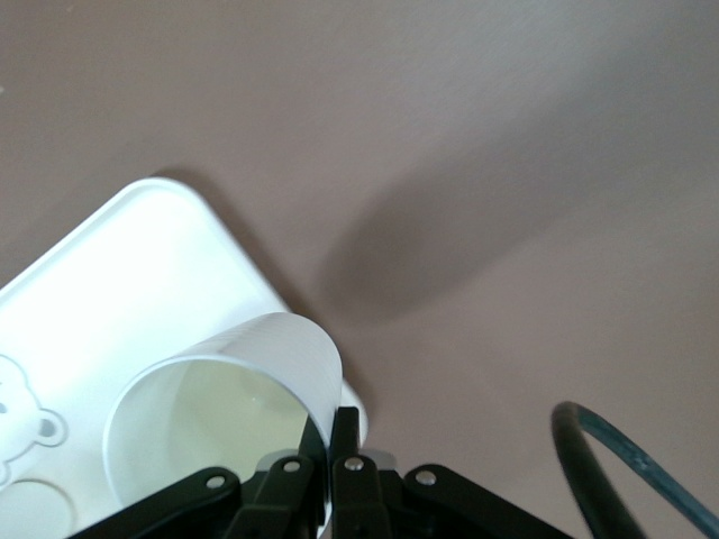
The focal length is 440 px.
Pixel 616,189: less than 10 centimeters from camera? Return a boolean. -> false
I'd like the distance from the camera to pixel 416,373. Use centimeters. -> 28.7 centimeters
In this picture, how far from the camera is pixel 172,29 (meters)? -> 0.240 meters
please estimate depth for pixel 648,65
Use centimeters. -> 23.5 centimeters
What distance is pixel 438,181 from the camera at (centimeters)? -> 25.5 centimeters
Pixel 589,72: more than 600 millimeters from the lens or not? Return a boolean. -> false
